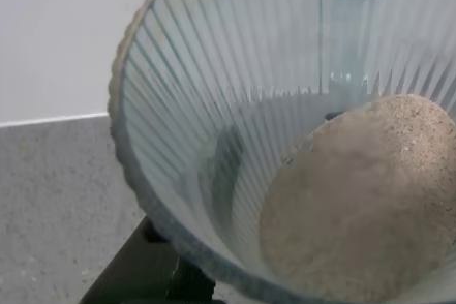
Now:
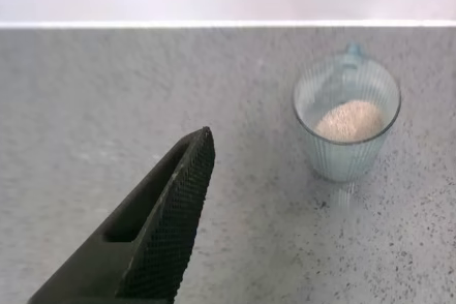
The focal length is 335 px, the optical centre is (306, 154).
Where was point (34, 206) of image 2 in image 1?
out of view
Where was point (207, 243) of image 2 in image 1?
out of view
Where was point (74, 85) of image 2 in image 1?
[3, 193]
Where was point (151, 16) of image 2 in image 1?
[91, 108]
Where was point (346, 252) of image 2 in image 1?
out of view
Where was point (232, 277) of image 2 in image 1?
out of view
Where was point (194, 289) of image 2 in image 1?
out of view
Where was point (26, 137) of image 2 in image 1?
out of view
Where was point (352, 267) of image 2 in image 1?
out of view
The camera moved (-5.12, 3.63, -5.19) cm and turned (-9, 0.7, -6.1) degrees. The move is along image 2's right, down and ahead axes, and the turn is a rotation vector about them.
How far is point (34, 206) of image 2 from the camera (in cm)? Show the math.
In image 1: out of view, so can't triangulate
Depth ~ 35.2 cm
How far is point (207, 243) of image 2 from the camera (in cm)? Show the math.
In image 1: out of view, so can't triangulate
Depth ~ 32.5 cm
